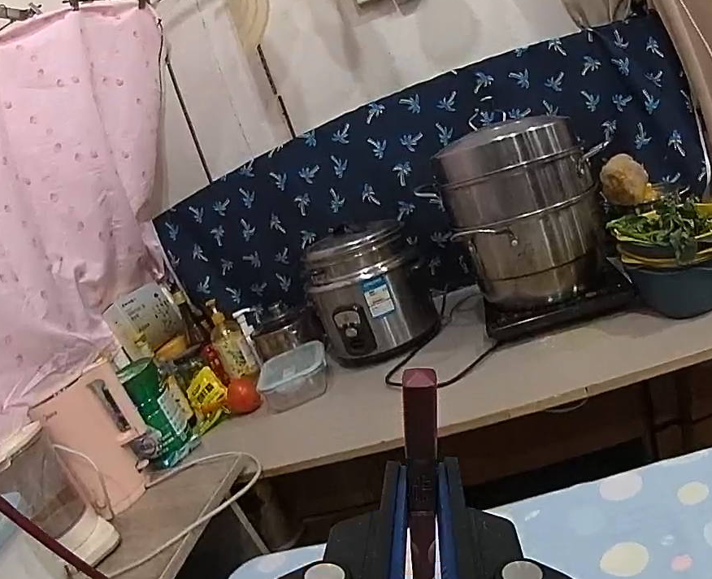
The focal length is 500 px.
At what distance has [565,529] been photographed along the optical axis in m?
0.445

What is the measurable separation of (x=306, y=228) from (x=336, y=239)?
0.267 m

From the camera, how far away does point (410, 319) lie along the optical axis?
103.2 centimetres

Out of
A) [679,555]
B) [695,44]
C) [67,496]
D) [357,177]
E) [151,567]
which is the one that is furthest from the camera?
[357,177]

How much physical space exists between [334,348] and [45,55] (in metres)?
1.070

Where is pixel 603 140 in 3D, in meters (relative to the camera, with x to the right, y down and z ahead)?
(0.569, -0.371, 1.057)

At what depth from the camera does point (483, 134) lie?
2.694ft

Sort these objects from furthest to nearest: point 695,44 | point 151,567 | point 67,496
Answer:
point 695,44
point 67,496
point 151,567

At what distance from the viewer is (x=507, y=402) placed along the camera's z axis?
0.694 metres

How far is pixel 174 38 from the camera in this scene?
1.331 metres

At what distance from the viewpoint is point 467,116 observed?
1128 millimetres

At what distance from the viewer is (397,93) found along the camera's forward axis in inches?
45.26

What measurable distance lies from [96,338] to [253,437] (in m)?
0.516

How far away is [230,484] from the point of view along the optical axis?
753 millimetres

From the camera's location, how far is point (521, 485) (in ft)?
2.796

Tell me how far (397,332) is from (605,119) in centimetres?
69.9

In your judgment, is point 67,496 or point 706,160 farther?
point 706,160

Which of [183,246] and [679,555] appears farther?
[183,246]

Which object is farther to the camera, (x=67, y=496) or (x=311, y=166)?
(x=311, y=166)

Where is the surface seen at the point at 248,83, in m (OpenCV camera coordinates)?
(-0.316, -0.588, 1.333)

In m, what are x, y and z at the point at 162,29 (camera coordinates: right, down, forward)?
(-0.611, -0.807, 1.326)

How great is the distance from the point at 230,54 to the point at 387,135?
1.830 feet

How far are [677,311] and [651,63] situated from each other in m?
0.638
